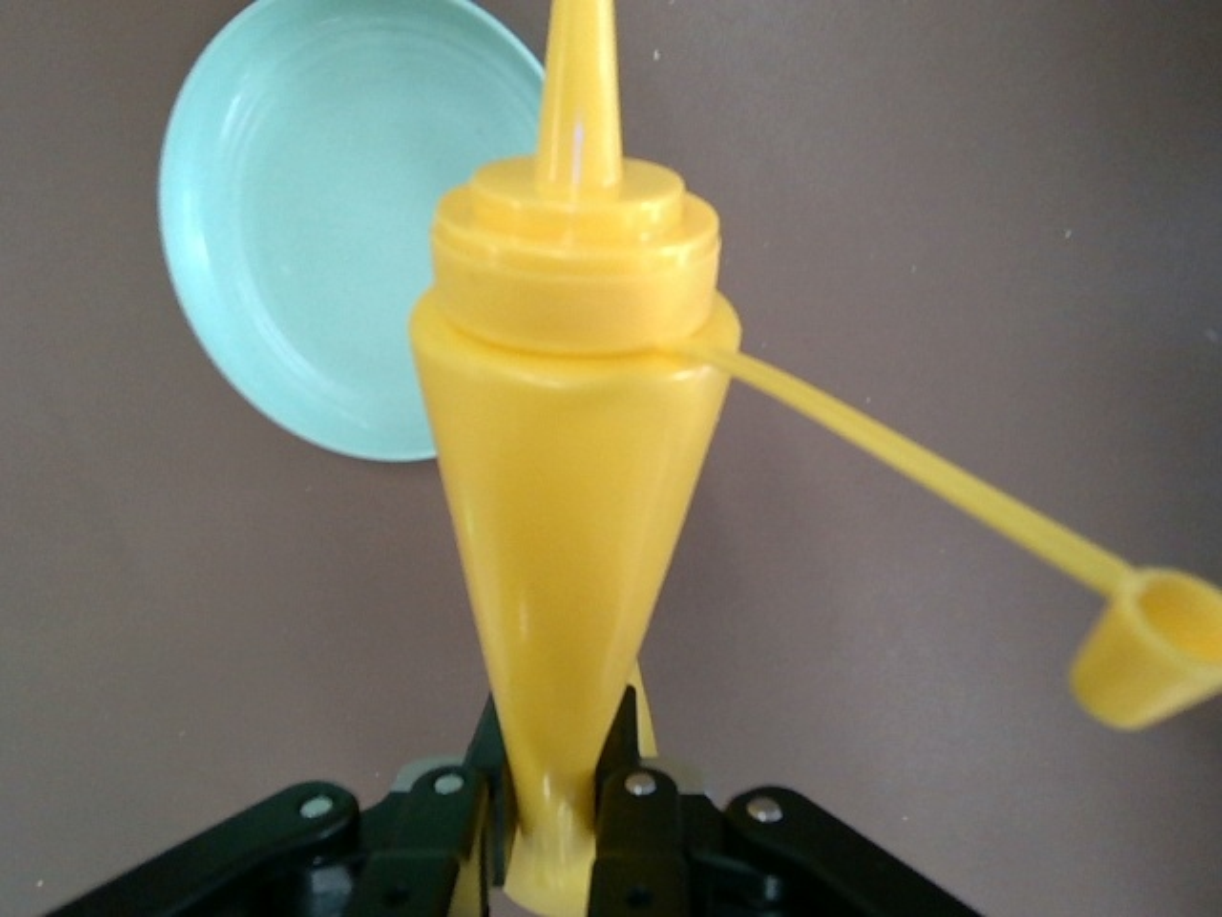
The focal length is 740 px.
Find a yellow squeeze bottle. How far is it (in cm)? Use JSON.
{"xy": [575, 253], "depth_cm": 8.8}
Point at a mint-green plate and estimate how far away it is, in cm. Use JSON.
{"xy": [329, 115], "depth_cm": 32.6}
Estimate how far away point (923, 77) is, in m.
0.293
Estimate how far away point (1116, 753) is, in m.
0.355
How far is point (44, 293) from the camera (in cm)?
37.6
